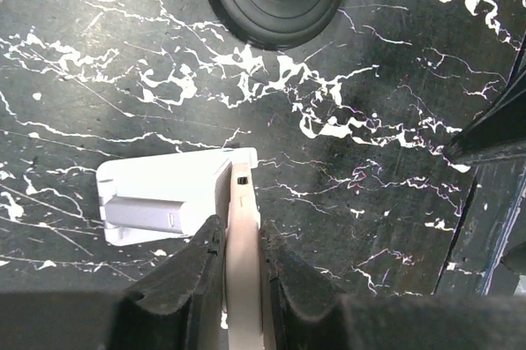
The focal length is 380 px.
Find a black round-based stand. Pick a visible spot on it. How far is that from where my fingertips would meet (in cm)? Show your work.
Where the fingertips would meet: at (241, 225), depth ≈ 14.9 cm
Black round-based stand: at (276, 2), depth ≈ 27.9 cm
Ahead = object depth - fingertip depth = 27.9 - 14.9 = 13.0 cm
Right of the fingertips ≈ 2.4 cm
Down from the fingertips ≈ -14.8 cm
Total distance = sqrt(ahead^2 + right^2 + down^2) = sqrt(13.0^2 + 2.4^2 + (-14.8)^2) = 19.8 cm
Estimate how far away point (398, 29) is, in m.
0.335
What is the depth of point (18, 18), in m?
0.245
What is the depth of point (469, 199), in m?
0.411
